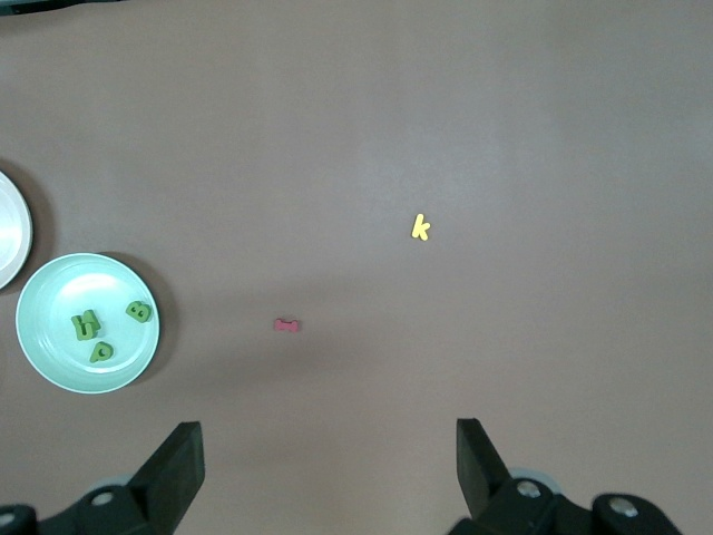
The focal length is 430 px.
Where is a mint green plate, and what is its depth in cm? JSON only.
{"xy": [78, 283], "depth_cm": 60.9}
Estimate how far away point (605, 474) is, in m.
0.643
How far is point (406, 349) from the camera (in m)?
0.624
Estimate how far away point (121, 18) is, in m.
0.580
